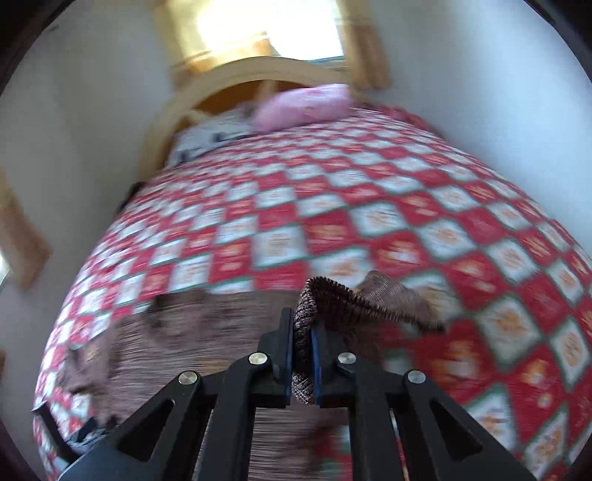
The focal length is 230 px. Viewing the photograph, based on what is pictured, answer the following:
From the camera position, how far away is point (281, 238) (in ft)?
1.395

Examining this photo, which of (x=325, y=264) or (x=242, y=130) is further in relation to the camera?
(x=242, y=130)

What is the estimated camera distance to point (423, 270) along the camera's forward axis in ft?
0.984

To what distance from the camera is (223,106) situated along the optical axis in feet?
4.225

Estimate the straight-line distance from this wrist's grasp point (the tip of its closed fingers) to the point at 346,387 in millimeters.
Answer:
68

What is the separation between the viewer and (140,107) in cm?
117.2

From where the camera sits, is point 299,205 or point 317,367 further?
point 299,205

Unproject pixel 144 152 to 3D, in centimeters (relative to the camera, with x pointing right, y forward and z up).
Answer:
(-123.2, 138.8, 82.3)

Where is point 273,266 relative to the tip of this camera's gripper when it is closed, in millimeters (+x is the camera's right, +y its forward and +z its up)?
(-42, 251, 17)

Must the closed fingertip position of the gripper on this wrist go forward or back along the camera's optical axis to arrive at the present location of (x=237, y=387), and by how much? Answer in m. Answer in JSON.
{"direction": "back", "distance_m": 0.070}

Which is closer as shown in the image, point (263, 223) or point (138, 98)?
point (263, 223)

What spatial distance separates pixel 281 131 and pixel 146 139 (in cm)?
117.0

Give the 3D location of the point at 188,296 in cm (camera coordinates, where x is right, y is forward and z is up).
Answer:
(-19.5, 36.9, -7.4)

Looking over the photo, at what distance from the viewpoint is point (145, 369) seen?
0.880 ft

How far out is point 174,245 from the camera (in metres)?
0.513

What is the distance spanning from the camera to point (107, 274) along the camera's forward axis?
0.534 metres

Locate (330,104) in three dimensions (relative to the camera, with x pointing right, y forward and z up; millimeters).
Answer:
(172, 1013, 801)

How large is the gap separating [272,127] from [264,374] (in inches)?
50.43

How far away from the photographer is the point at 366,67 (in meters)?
1.133

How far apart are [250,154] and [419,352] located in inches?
36.37

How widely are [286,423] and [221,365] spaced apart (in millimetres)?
118

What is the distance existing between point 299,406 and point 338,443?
58 mm

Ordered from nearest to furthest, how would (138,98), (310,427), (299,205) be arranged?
(310,427) < (299,205) < (138,98)

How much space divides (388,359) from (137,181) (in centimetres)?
213.9

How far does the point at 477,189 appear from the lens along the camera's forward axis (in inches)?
15.60

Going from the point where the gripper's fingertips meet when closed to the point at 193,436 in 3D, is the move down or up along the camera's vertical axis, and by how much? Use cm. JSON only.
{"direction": "down", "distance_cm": 1.7}

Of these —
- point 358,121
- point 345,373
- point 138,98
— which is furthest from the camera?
point 138,98
